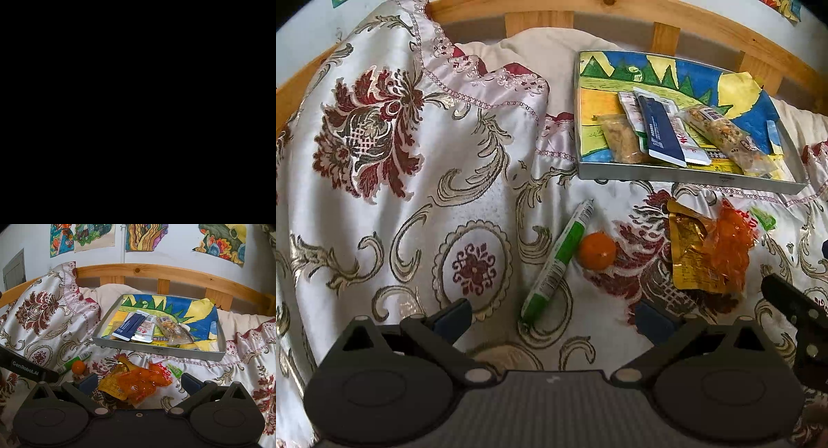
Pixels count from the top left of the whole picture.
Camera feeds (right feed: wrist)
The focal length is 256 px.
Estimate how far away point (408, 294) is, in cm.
18.0
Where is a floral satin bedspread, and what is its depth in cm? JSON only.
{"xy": [414, 207], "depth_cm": 22.3}
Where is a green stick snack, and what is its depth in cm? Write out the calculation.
Position in the image: (559, 262)
Edges: (547, 256), (567, 266)
Span in the image = sqrt((567 - 547)^2 + (266 - 256)^2) = 22 px
Real span ≈ 1.9 cm
Distance = focal length * real span / span in the image = 256 * 1.9 / 22 = 22.1 cm
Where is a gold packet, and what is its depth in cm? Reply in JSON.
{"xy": [690, 255], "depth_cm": 22.1}
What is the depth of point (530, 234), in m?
0.252
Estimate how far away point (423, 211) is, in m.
0.217
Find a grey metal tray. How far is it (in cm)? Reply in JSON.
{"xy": [683, 176], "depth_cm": 26.9}
